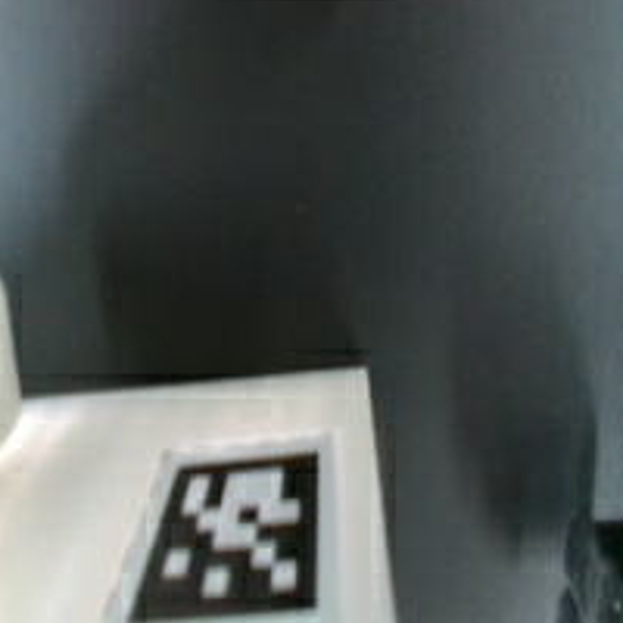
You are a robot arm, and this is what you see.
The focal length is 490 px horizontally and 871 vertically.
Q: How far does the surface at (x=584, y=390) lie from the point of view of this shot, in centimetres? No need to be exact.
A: Roughly 8 cm from the viewpoint.
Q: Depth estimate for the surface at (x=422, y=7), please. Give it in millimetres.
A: 74 mm, roughly.
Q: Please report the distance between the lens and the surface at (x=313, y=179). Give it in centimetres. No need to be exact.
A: The surface at (x=313, y=179) sits about 8 cm away.
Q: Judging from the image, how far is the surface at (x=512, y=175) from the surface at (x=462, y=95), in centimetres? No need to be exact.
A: Just about 1 cm.
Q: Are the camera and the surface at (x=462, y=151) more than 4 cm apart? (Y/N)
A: Y
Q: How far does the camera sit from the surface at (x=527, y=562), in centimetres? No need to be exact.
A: Somewhere near 9 cm.
